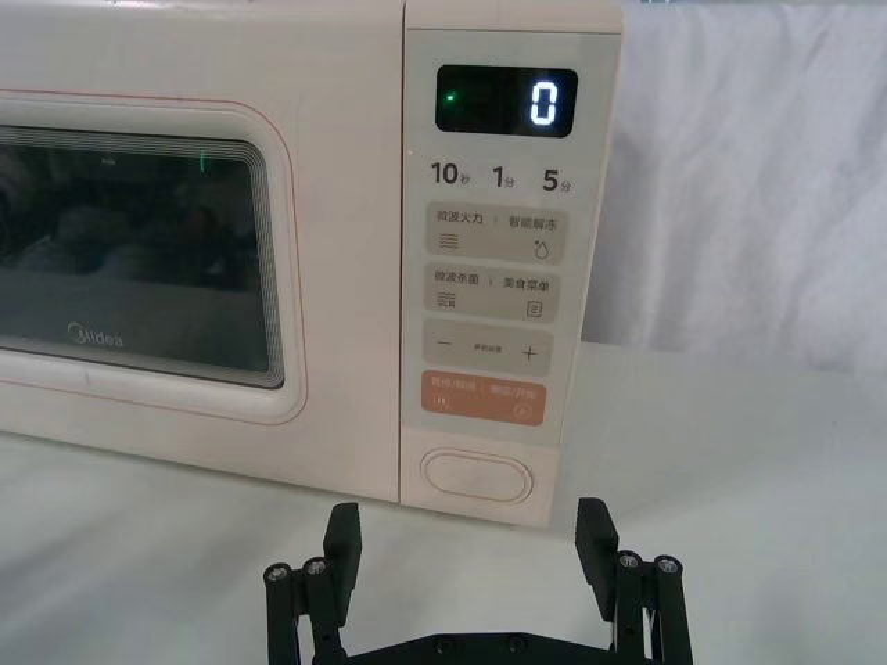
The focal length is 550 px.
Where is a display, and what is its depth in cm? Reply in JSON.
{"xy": [506, 101], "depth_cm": 20.8}
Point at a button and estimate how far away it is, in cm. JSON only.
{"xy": [480, 477], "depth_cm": 28.1}
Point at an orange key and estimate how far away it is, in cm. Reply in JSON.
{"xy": [482, 399], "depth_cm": 26.2}
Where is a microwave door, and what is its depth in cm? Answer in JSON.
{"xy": [139, 251], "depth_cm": 27.5}
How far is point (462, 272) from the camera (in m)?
0.239
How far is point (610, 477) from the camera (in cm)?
35.5
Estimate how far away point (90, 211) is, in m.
0.271
